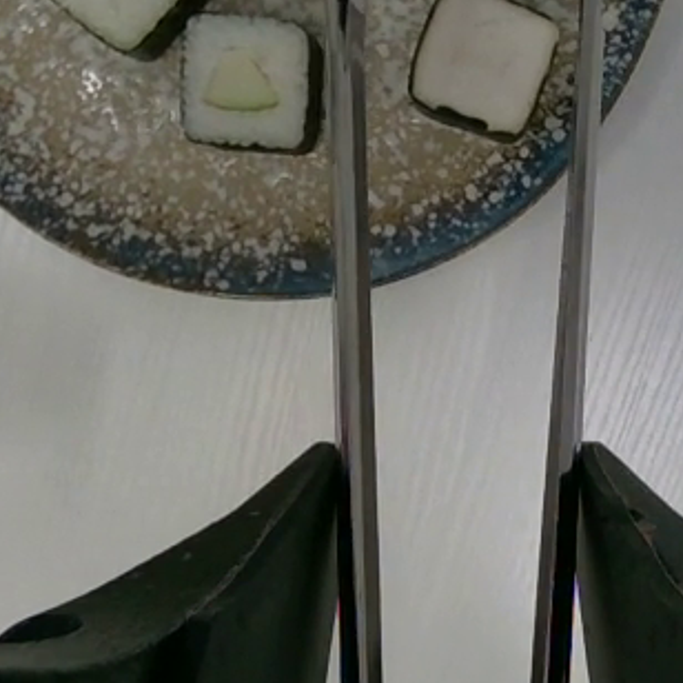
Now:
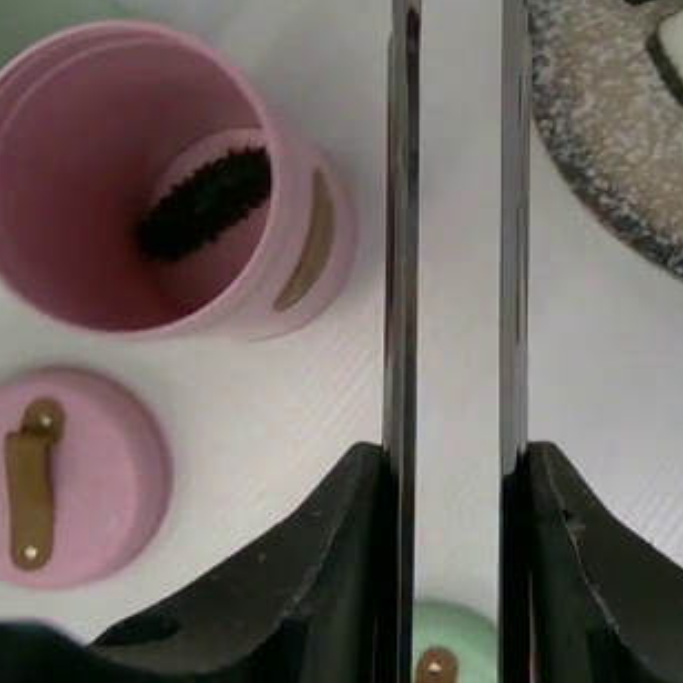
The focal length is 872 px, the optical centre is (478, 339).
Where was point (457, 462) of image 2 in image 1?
hidden
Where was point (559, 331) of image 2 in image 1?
[136, 404]
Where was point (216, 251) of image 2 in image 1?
out of view
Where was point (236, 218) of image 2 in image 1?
out of view
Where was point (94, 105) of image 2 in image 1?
out of view
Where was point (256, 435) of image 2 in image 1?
out of view
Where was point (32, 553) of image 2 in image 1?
out of view
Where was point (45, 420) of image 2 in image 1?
out of view
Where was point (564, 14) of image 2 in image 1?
out of view
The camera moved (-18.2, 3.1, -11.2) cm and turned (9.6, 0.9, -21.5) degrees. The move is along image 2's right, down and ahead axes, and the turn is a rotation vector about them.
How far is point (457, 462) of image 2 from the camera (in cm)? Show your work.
Match in image 1: hidden, so can't triangulate
Estimated depth ≈ 42.8 cm
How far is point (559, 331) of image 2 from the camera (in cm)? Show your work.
Match in image 1: (136, 404)
Lens distortion: small
Corrected for the turn = (136, 404) rotated by (-9.6, -0.9, 21.5) degrees = (88, 414)
Shift in x = 88 − 559 = -471 px
Pixels from centre = 88 − 478 = -390 px
Depth = (focal length × move right − pixels from centre × move ahead) ÷ shift = (872 × (-18.2) − (-390) × (-11.2)) ÷ (-471) = (-15870.4 − 4368) ÷ (-471) = -20238.4 ÷ (-471) = 43.0 cm
